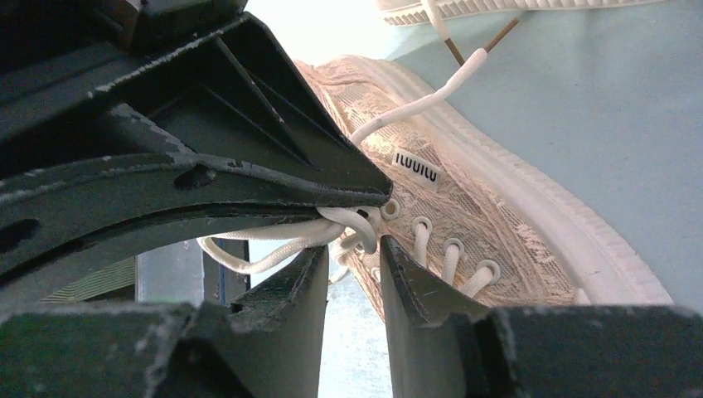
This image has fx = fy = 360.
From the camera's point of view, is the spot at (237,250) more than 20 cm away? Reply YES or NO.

YES

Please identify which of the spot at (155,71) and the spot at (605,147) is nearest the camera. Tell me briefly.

the spot at (155,71)

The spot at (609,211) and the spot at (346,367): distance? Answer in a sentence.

They're about 19.7 cm apart.

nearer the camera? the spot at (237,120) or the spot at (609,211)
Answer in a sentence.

The spot at (237,120) is nearer.

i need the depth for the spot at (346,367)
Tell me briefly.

Roughly 25.8 cm from the viewpoint.

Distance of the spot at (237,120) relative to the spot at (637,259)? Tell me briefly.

Approximately 15.2 cm.

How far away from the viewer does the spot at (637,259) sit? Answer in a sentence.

The spot at (637,259) sits about 13.4 cm away.

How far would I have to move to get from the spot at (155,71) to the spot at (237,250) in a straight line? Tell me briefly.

Roughly 34.1 cm in a straight line.

